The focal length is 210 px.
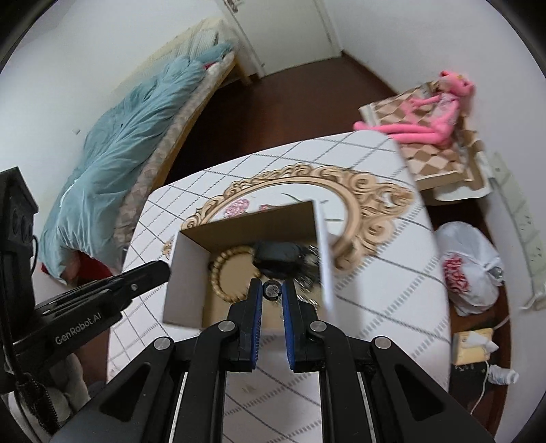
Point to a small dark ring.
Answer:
[272, 290]

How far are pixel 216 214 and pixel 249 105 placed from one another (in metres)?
1.550

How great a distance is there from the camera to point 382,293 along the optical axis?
188 mm

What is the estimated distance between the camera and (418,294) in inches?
6.69

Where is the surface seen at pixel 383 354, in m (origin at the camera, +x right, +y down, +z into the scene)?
(0.037, 0.041, 0.054)

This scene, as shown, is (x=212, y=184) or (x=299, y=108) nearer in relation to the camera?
(x=212, y=184)

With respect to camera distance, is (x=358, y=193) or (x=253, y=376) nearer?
(x=253, y=376)

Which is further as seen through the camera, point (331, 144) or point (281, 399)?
point (331, 144)

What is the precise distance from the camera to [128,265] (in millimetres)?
376

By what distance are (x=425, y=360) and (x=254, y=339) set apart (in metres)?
0.189

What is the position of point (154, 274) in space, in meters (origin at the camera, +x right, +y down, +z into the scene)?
(-0.089, 0.033, 0.139)

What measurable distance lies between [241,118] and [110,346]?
5.154ft

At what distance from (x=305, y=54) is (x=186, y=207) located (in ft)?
7.168

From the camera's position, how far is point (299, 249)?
19.0cm

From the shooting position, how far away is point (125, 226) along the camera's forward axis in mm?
520

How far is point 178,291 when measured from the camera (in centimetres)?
22.4

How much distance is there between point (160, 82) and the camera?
1.209 m

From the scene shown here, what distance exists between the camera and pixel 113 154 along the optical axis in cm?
50.0

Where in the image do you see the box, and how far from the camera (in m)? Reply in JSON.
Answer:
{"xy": [246, 222], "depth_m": 0.227}
